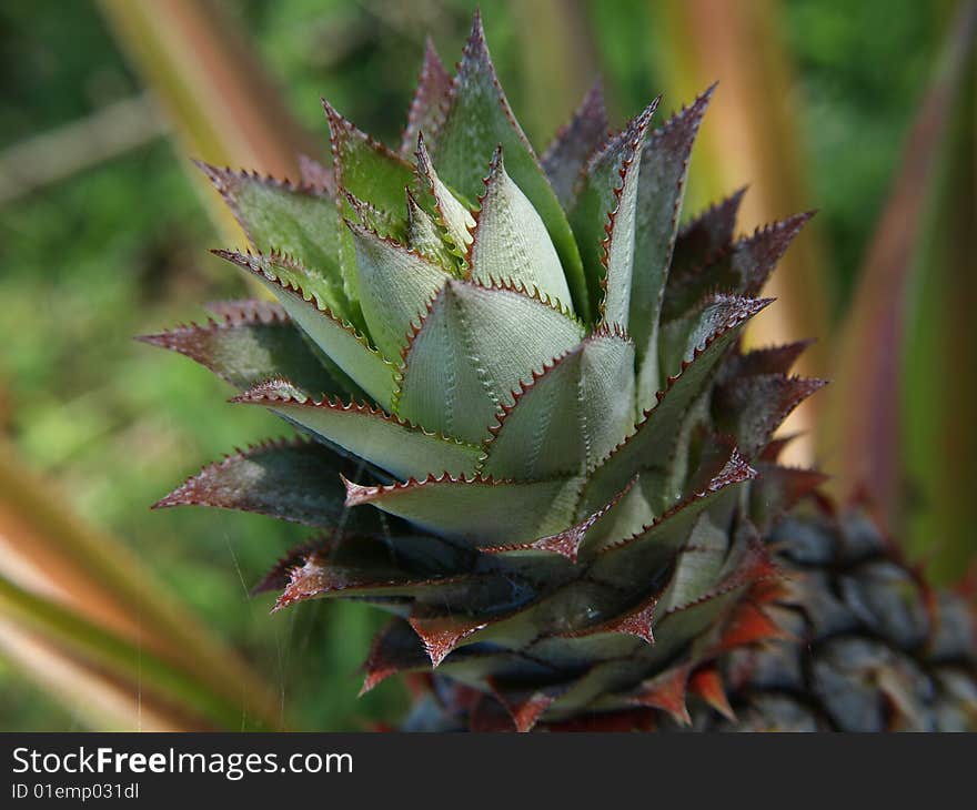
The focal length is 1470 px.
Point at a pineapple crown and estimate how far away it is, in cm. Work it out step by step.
Position in the image: (512, 403)
Endpoints: (323, 103), (684, 714)
Span in pixels = √((684 − 323)² + (714 − 103)²) = 710 px
Actual span ≈ 12.0 cm
Distance from the camera = focal length × actual span / span in pixels = 1470 × 12.0 / 710 = 24.8 cm
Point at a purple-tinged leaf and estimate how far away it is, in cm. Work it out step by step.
Position in the image: (660, 229)
Endpoints: (640, 384), (711, 87)
Span in pixels = √((711 − 640)² + (384 − 87)²) = 305 px
Actual span ≈ 5.3 cm
Distance from the camera = focal length × actual span / span in pixels = 1470 × 5.3 / 305 = 25.5 cm
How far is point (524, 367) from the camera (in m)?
0.232
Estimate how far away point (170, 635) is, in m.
0.338
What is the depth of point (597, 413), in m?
0.238
